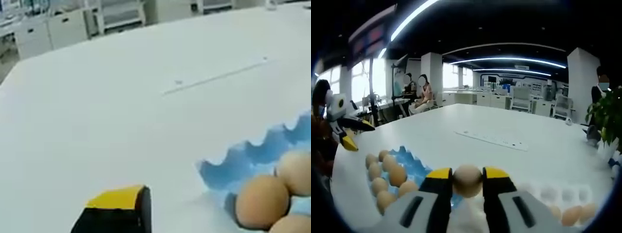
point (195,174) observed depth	27.1 cm
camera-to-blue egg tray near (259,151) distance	23.8 cm
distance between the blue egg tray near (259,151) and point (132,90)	30.0 cm
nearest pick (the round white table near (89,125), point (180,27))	the round white table near (89,125)
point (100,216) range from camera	9.8 cm
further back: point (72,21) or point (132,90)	point (72,21)
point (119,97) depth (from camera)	46.7 cm
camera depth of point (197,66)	51.9 cm
